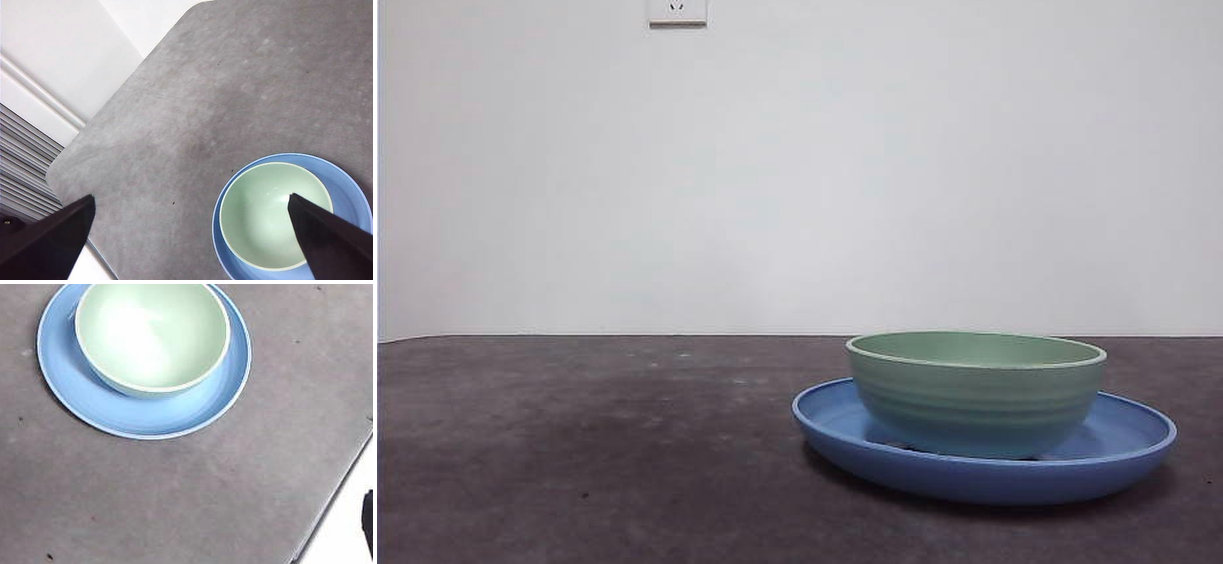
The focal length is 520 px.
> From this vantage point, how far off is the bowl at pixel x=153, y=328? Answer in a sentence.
Relative to the camera, the bowl at pixel x=153, y=328 sits at a depth of 506 mm.
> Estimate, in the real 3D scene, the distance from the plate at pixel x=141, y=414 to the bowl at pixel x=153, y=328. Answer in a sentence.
Going straight from the plate at pixel x=141, y=414 to the bowl at pixel x=153, y=328 covers 93 mm.
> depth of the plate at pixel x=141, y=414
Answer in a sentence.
From where the picture was taken, the plate at pixel x=141, y=414 is about 470 mm away.
